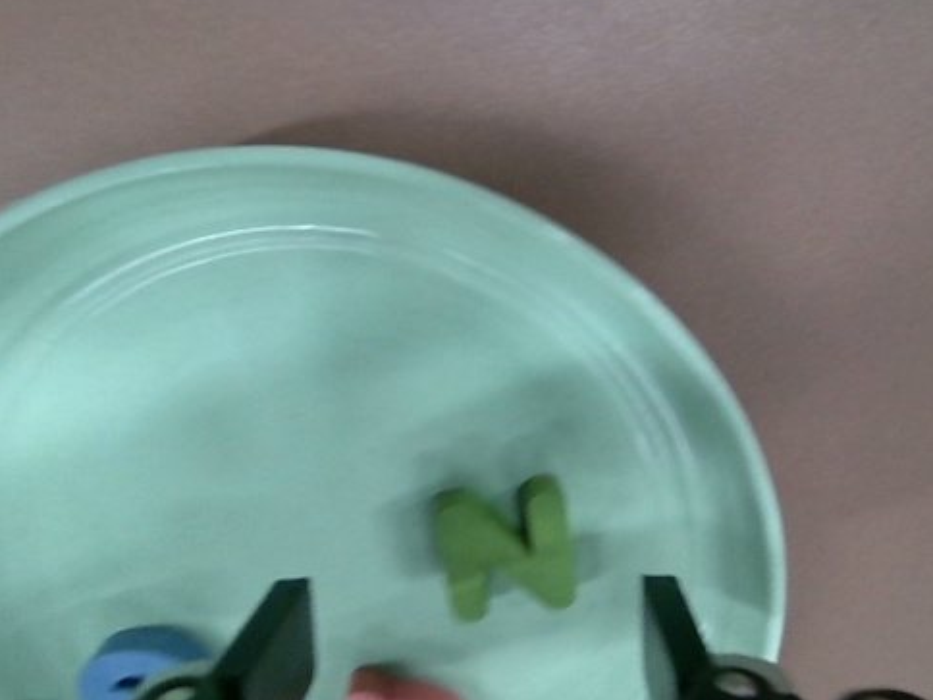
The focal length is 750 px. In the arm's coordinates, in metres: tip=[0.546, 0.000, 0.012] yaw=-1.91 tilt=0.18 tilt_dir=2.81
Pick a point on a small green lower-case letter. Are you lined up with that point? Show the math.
Small green lower-case letter: at (475, 537)
Going straight down, the gripper lands at: (477, 585)
Offset right in the image ≈ -0.001 m
Offset up in the image ≈ 0.011 m
Image right, in the arm's axes = (cos(yaw), sin(yaw)) = (cos(-1.91), sin(-1.91)) = (-0.333, -0.943)
Image up, in the arm's axes = (-sin(yaw), cos(yaw)) = (0.943, -0.333)
Move = offset right × image right + offset up × image up = -0.001 × (-0.333, -0.943) + 0.011 × (0.943, -0.333) = (0.011, -0.003) m
Goal = tip + move = (0.546, 0.000) + (0.011, -0.003) = (0.557, -0.003) m
Length of the move = √(0.011² + (-0.003)²) = 0.011 m
Lined up (within 0.02 m)? 0.011 < 0.02, so yes
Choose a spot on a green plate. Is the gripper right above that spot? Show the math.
Green plate: at (201, 376)
Going straight down, the gripper lands at: (477, 585)
Offset right in the image ≈ -0.059 m
Offset up in the image ≈ 0.049 m
Image right, in the arm's axes = (cos(yaw), sin(yaw)) = (cos(-1.91), sin(-1.91)) = (-0.333, -0.943)
Image up, in the arm's axes = (-sin(yaw), cos(yaw)) = (0.943, -0.333)
Move = offset right × image right + offset up × image up = -0.059 × (-0.333, -0.943) + 0.049 × (0.943, -0.333) = (0.066, 0.039) m
Goal = tip + move = (0.546, 0.000) + (0.066, 0.039) = (0.612, 0.039) m
Length of the move = √(0.066² + 0.039²) = 0.077 m
Lined up (within 0.02 m)? 0.077 ≥ 0.02, so no
